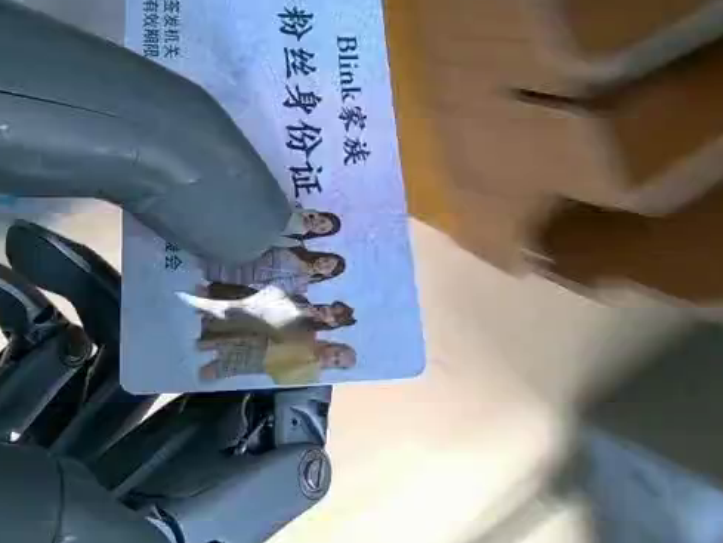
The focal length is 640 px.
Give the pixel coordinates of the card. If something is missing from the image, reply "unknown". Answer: (336, 179)
